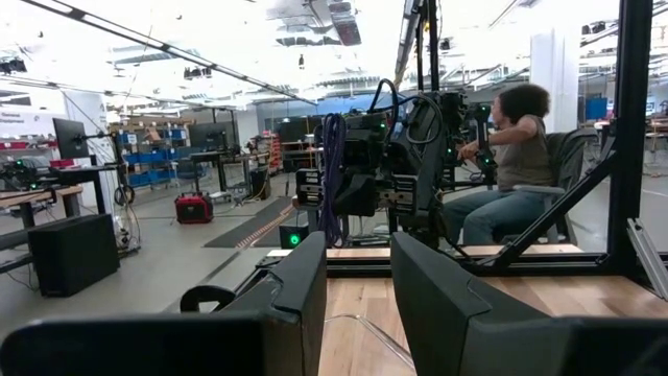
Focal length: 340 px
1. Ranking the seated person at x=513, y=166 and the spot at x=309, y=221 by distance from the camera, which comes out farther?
spot at x=309, y=221
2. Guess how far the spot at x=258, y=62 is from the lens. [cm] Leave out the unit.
551
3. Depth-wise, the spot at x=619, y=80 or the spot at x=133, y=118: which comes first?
spot at x=619, y=80
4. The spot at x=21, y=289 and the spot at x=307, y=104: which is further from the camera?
spot at x=307, y=104
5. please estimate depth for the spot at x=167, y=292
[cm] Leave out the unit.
279
